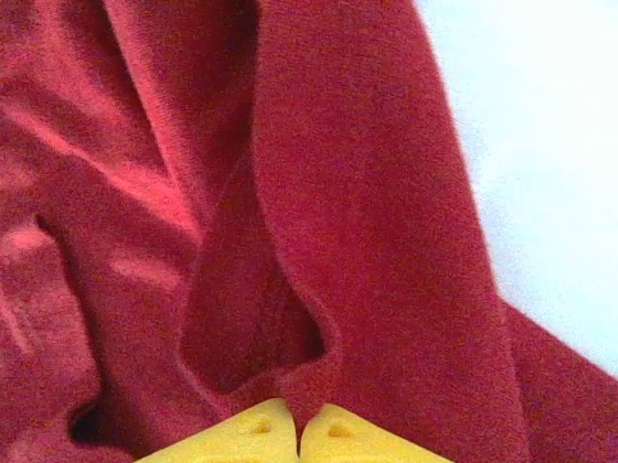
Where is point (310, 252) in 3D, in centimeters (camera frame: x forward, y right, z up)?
(12.2, 0.0, -0.5)

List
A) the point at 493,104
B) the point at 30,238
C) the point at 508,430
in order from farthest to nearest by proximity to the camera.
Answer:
the point at 30,238
the point at 493,104
the point at 508,430

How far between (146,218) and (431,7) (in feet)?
0.334

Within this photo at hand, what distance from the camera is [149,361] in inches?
5.63

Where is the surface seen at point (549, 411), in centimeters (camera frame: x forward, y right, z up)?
(11.8, 5.6, -4.2)

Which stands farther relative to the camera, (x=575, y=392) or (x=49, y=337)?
(x=49, y=337)

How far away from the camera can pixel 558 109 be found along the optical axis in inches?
5.10

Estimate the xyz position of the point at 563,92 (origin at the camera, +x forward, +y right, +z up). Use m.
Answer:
(0.130, 0.065, 0.035)

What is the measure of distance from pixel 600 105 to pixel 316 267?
82 mm

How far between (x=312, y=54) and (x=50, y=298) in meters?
0.107

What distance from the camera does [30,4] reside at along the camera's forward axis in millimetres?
161

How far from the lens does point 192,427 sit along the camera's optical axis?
136 mm

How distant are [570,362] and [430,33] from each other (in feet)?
0.304

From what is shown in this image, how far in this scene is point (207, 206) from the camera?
138mm

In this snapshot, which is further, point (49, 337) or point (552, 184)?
point (49, 337)

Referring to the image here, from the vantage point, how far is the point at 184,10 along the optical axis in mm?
140

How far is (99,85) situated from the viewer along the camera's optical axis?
15.7cm

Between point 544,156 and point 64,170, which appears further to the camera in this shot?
point 64,170

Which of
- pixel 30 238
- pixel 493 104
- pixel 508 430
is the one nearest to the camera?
pixel 508 430

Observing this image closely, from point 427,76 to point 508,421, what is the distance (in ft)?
0.261

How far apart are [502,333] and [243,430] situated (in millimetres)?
63

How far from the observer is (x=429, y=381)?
11.3cm

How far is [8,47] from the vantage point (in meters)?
0.164
